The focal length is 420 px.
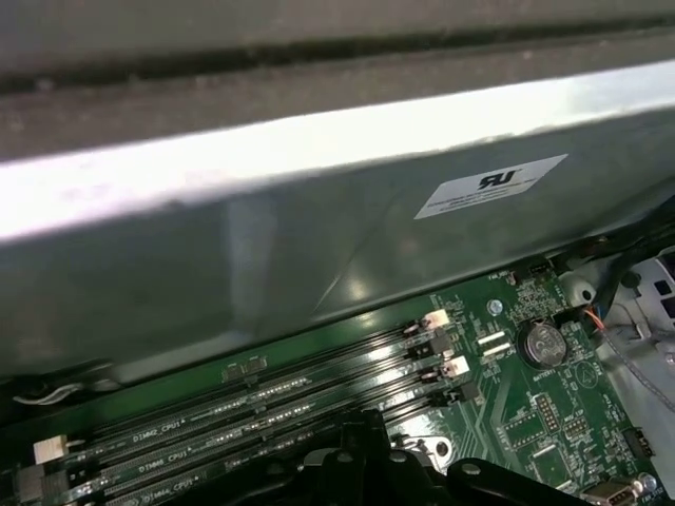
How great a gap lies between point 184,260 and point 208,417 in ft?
0.339

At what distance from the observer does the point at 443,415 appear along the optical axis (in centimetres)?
17.6

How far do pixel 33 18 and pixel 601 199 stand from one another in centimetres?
15.7

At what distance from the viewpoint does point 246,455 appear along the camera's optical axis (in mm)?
154

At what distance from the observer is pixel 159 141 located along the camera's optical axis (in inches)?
1.12

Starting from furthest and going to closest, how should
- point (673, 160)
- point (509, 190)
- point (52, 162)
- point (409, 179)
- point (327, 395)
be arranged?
1. point (327, 395)
2. point (673, 160)
3. point (509, 190)
4. point (409, 179)
5. point (52, 162)

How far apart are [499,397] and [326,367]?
3.14 inches

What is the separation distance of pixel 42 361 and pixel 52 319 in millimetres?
36

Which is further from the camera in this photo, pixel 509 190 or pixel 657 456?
pixel 657 456

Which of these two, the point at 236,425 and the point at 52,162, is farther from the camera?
the point at 236,425

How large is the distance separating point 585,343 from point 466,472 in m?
0.145

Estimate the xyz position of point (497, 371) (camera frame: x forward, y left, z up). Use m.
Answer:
(0.189, -0.073, -0.052)

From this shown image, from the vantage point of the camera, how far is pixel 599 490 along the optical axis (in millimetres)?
175

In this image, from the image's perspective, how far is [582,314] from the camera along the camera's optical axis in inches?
7.59

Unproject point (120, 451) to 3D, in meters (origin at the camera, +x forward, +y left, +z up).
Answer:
(0.145, 0.076, -0.068)

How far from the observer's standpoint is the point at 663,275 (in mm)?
225

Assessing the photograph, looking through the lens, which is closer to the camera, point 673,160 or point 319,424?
point 673,160

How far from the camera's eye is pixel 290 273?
101 millimetres

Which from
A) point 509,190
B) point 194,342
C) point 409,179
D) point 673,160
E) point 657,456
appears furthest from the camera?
point 657,456

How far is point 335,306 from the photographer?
0.162 metres

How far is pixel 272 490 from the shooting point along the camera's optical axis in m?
0.087

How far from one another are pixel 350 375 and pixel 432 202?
10.7 cm

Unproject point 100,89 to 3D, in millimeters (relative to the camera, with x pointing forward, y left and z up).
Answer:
(29, 16, 12)
